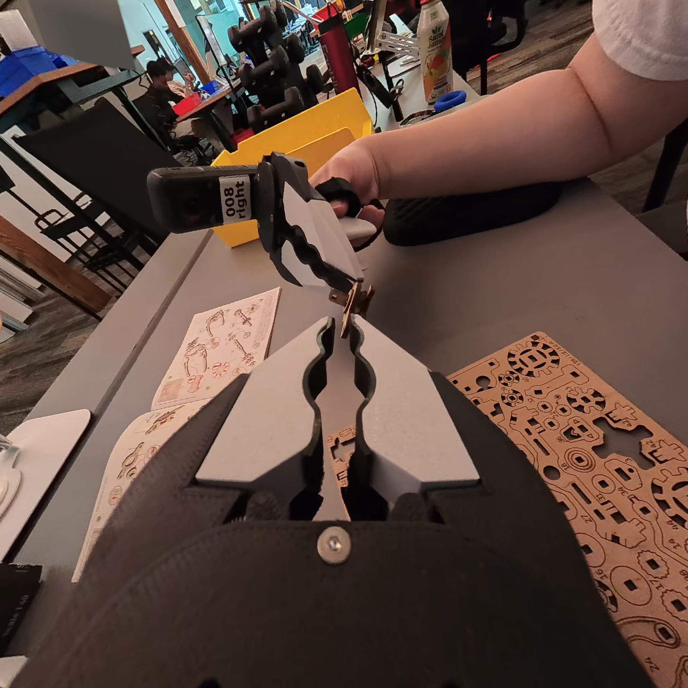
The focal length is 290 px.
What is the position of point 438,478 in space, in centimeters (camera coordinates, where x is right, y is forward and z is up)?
(2.1, 6.4, -3.0)

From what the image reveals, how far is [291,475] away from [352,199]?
0.211 m

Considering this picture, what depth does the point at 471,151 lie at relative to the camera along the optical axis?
27.3cm

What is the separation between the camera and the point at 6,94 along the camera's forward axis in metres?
1.546

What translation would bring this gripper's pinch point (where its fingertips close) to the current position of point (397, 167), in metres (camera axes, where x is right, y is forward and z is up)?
(0.054, 0.137, 0.163)

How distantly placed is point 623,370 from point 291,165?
0.254 metres

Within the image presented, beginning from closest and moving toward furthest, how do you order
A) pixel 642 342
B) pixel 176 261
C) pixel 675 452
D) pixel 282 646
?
pixel 282 646, pixel 675 452, pixel 642 342, pixel 176 261

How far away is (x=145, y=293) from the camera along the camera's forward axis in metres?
0.541

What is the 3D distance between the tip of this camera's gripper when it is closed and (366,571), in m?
0.118

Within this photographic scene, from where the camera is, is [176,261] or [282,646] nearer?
[282,646]

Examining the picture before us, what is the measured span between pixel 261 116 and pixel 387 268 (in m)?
0.905

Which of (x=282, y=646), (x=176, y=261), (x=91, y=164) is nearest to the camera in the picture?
(x=282, y=646)

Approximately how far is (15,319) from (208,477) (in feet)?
14.649

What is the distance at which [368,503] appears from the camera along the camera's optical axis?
18.3cm

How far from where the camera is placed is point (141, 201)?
0.829 meters

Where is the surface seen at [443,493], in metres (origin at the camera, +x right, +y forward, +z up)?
(0.021, 0.062, -0.032)

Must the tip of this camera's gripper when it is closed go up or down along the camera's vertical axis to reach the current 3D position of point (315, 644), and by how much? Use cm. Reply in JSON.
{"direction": "down", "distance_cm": 5.6}

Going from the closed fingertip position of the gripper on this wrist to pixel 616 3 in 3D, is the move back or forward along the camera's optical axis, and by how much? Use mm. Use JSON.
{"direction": "forward", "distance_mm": 56}

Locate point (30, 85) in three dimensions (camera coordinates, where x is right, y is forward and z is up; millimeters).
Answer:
(-1583, 1460, 1306)

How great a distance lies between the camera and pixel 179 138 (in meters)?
3.575

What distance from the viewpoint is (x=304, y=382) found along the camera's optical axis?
92 millimetres

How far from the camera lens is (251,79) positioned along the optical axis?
0.869m

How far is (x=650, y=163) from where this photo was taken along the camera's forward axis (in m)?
1.268

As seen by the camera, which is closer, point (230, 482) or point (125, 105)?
point (230, 482)

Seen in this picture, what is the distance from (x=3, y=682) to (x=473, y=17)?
2.244 m

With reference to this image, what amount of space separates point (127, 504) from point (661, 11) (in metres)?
0.383

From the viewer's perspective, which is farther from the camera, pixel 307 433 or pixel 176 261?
pixel 176 261
